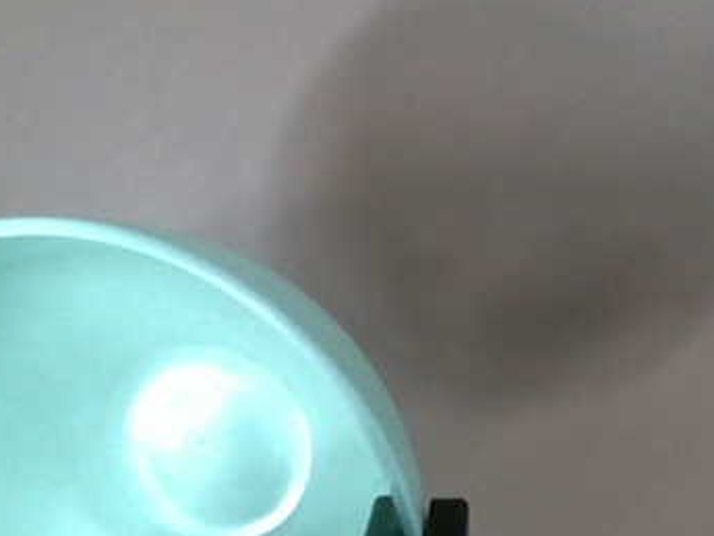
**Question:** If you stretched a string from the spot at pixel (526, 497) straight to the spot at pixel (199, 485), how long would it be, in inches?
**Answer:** Close to 4.9 in.

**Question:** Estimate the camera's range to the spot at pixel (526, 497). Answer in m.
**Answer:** That's 0.277 m.

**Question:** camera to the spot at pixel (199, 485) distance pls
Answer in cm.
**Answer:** Somewhere near 20.2 cm.

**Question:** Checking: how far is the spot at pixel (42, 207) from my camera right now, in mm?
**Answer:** The spot at pixel (42, 207) sits about 282 mm away.

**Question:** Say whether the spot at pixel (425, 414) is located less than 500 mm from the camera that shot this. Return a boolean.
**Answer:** True

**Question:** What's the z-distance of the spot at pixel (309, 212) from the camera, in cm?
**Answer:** It's roughly 26.2 cm from the lens.

